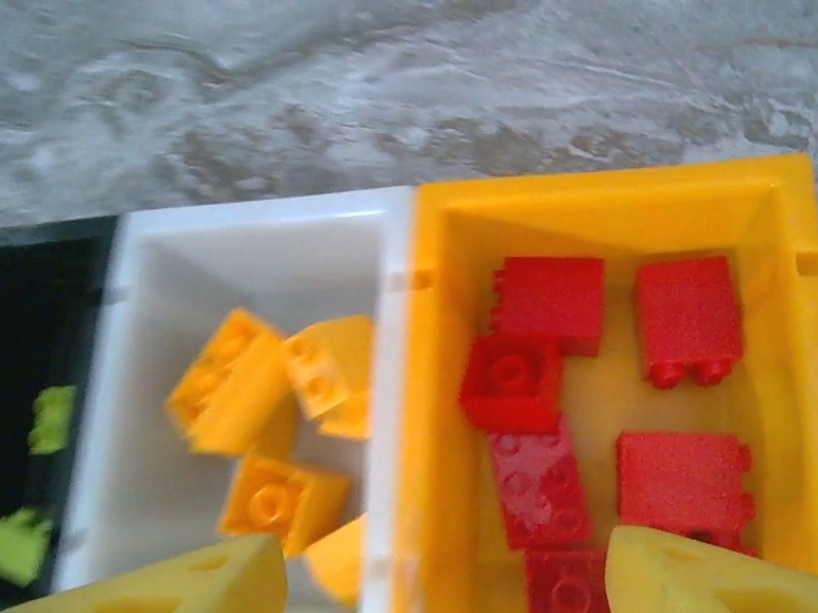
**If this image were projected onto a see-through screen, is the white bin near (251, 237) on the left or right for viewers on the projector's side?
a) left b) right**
a)

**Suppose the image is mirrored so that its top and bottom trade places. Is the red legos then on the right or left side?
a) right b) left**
a)

